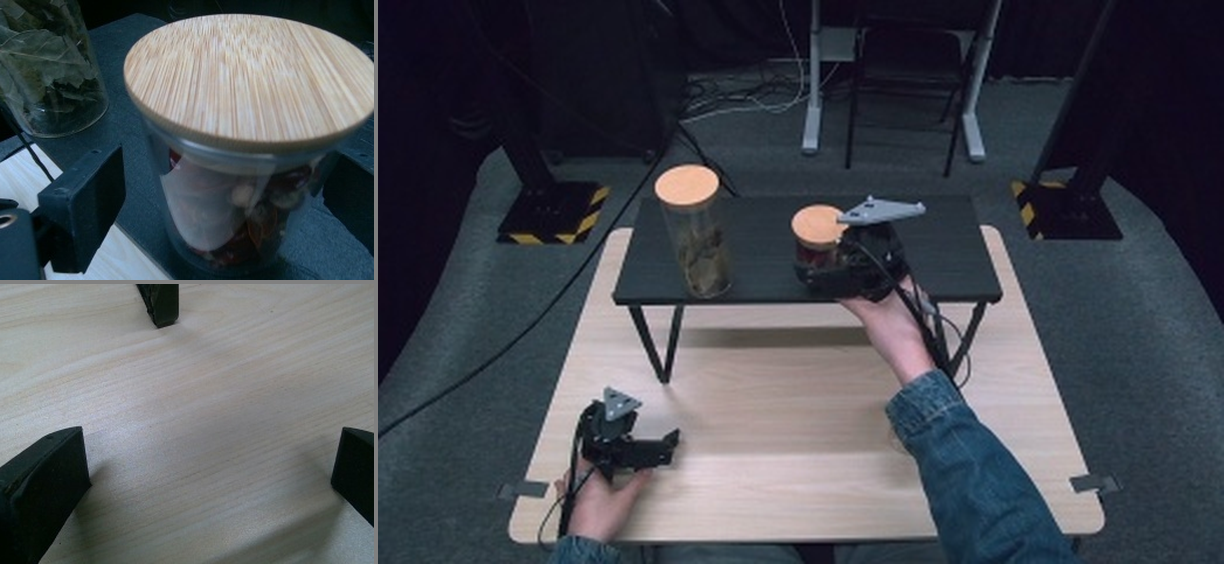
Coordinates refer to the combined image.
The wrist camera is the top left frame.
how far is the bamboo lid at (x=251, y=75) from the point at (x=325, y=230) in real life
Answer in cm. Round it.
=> Straight line: 10cm.
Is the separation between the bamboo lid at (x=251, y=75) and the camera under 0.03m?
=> No
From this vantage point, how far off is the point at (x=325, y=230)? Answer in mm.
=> That's 120mm.
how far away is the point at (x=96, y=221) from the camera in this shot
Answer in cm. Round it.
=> 7cm from the camera.
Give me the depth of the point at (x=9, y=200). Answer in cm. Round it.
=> The camera is 38cm from the point at (x=9, y=200).
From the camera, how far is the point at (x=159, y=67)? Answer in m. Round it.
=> Looks like 0.07m.
